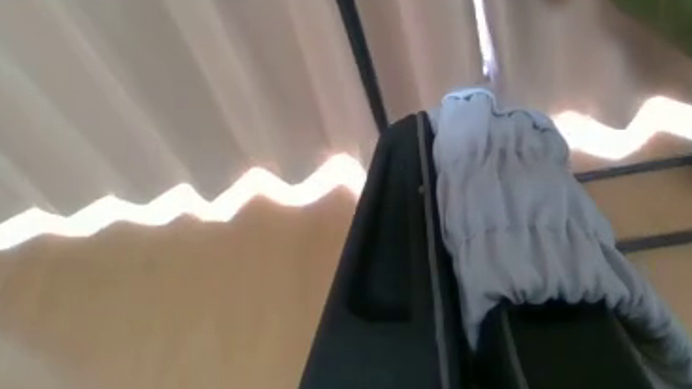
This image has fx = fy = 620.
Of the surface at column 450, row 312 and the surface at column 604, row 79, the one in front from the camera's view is the surface at column 450, row 312.
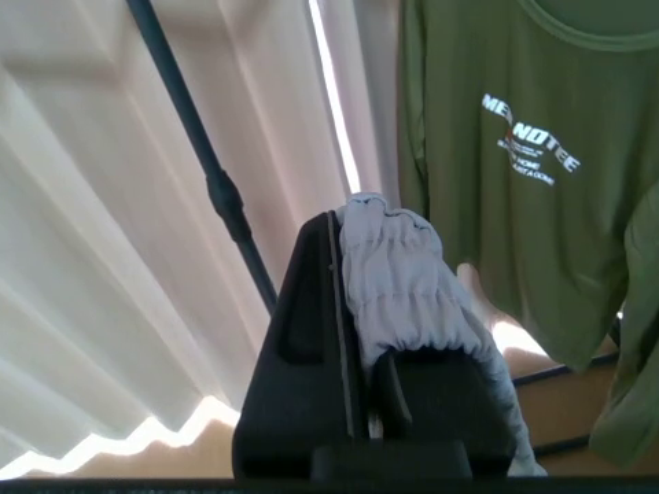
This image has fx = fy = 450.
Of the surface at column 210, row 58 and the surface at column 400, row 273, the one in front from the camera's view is the surface at column 400, row 273.
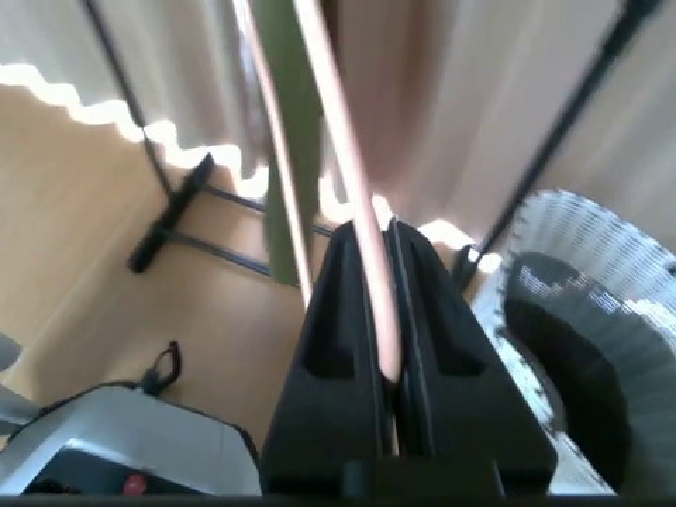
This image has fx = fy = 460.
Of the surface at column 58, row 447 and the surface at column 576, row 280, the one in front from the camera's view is the surface at column 58, row 447.
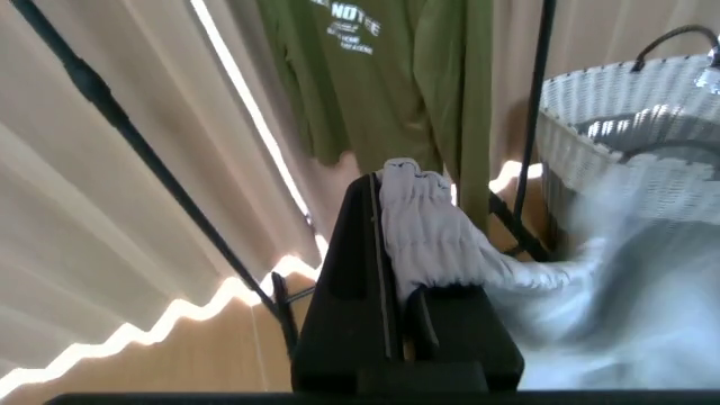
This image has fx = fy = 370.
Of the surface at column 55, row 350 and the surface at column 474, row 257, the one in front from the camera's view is the surface at column 474, row 257.
